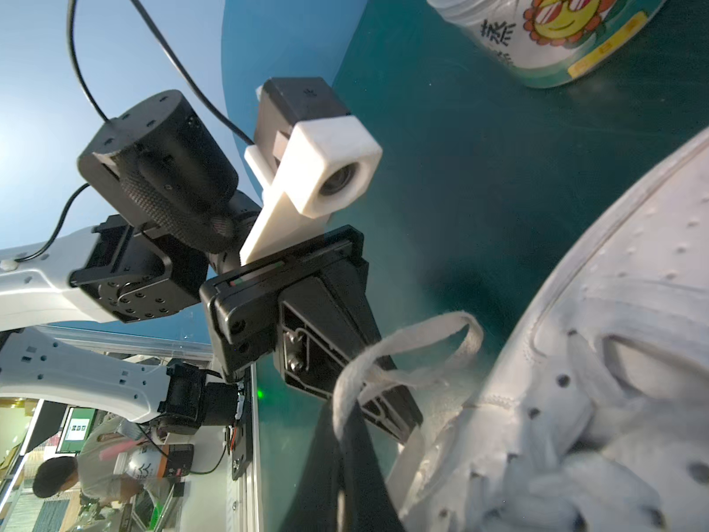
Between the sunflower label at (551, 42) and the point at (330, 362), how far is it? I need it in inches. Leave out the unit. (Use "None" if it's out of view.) 7.5
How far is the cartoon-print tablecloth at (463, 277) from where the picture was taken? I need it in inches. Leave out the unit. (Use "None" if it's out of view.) None
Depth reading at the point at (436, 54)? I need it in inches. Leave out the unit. 11.0
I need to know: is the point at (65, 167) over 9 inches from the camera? Yes
